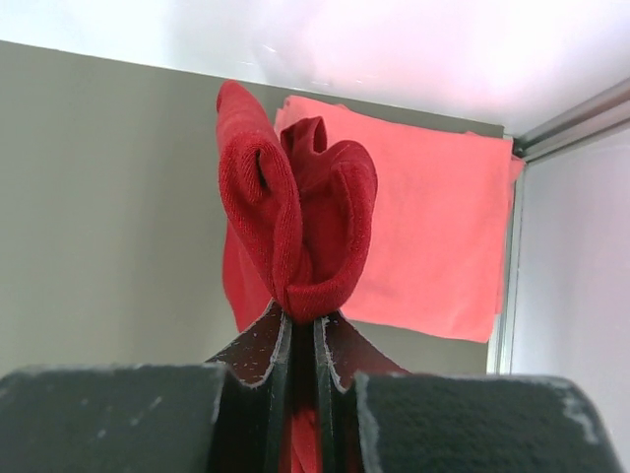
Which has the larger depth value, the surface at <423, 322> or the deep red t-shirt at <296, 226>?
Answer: the surface at <423, 322>
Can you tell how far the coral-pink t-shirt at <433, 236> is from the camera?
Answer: about 40.7 cm
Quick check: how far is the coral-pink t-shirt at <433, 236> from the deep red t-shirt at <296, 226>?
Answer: about 32.2 cm
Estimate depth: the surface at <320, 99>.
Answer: about 42.4 cm
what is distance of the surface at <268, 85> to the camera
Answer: about 42.0 cm
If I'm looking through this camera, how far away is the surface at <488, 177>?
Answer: about 41.7 cm
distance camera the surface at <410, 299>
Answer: about 39.9 cm
